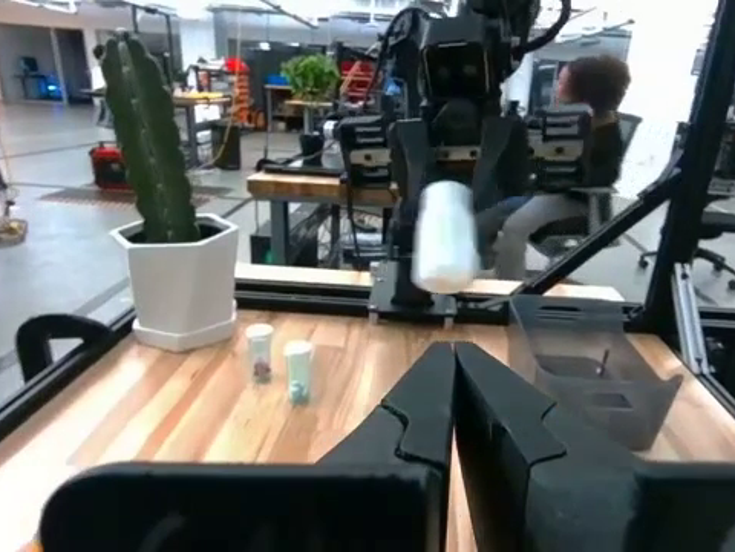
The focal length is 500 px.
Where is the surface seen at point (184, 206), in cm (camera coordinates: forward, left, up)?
(61.7, 21.8, 8.3)

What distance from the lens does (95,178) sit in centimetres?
511.9

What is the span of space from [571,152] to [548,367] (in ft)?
1.131

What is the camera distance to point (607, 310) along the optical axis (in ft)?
2.026

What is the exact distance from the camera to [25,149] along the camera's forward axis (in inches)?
199.03

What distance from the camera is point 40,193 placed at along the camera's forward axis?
4.923 m

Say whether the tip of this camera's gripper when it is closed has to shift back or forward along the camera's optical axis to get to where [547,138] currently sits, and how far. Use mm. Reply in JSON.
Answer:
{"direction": "forward", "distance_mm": 252}

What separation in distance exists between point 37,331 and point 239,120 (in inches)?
179.23

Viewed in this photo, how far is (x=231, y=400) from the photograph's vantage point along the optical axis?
1.784ft

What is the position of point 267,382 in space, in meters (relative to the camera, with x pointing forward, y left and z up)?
(0.579, 0.113, -0.122)

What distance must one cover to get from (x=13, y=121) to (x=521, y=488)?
6.405 metres

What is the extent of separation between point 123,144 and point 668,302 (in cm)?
73.8

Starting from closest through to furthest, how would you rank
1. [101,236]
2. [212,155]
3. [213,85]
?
[101,236] → [213,85] → [212,155]

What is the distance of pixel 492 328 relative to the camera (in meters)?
0.714

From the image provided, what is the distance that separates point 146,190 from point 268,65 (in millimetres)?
4453

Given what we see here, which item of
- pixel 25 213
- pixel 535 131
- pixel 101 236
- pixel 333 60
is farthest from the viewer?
pixel 25 213

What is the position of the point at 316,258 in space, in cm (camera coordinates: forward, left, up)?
(234.7, 23.3, 8.2)

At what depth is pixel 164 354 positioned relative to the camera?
0.631 metres

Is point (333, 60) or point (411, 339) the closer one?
point (411, 339)

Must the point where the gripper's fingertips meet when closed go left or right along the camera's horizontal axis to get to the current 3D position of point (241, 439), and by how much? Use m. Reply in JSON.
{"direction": "left", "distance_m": 0.141}

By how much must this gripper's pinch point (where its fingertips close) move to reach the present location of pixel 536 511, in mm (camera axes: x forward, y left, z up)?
(-54, 2, -7)

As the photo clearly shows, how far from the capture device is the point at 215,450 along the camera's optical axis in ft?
1.553

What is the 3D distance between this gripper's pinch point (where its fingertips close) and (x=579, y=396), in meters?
0.392

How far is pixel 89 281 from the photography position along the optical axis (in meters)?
3.052

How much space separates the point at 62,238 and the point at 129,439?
385.2cm

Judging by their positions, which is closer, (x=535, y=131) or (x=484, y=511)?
(x=484, y=511)

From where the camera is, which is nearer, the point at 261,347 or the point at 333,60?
the point at 261,347
